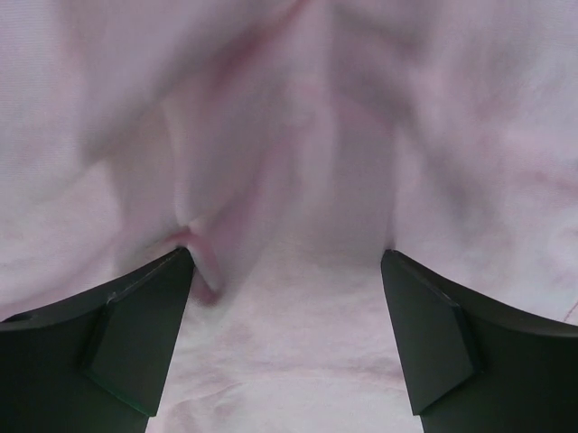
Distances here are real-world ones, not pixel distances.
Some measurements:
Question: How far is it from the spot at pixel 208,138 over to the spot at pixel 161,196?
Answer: around 3.0 centimeters

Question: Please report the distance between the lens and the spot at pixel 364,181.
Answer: around 13.3 centimeters

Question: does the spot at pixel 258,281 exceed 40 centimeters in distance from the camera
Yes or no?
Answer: no

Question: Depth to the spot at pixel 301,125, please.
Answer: around 12.3 centimeters

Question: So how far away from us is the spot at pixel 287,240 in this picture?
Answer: around 14.5 centimeters

